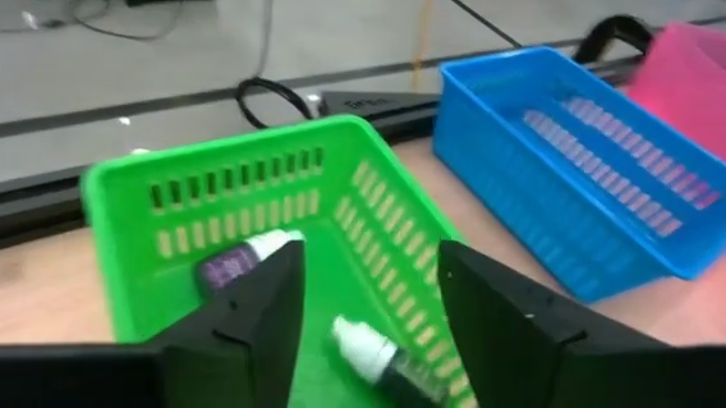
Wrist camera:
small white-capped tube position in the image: column 370, row 347
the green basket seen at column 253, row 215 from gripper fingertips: 9 cm
